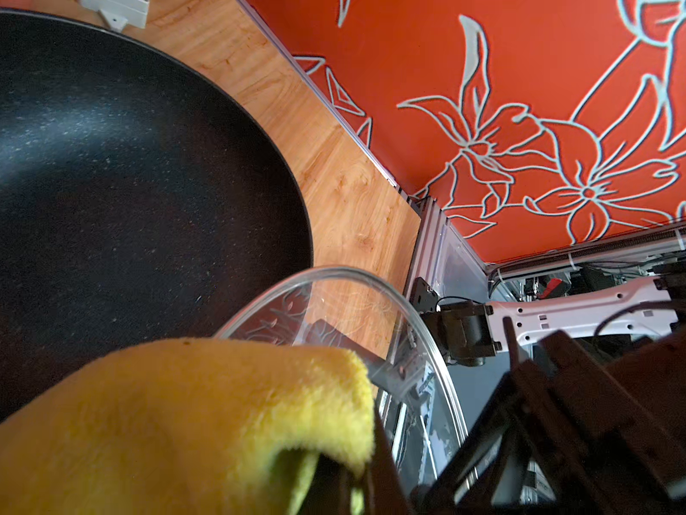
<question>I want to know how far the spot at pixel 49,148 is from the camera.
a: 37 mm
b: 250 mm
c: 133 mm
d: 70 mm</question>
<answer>b</answer>
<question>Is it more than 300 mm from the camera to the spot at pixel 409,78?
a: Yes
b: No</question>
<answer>a</answer>
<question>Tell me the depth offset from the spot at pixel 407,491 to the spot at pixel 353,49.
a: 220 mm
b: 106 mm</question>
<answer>a</answer>
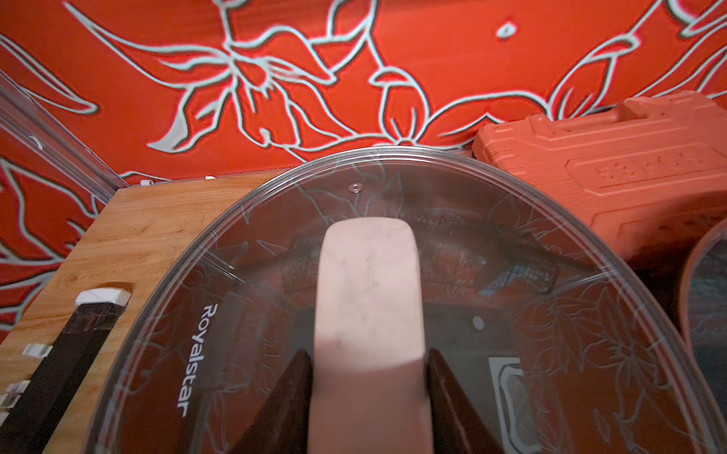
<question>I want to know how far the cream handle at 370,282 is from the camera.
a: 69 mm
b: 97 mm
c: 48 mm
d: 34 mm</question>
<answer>b</answer>
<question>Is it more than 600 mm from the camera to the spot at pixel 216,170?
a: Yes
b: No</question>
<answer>b</answer>
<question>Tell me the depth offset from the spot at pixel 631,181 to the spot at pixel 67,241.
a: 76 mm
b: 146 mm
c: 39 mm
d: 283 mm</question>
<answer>b</answer>
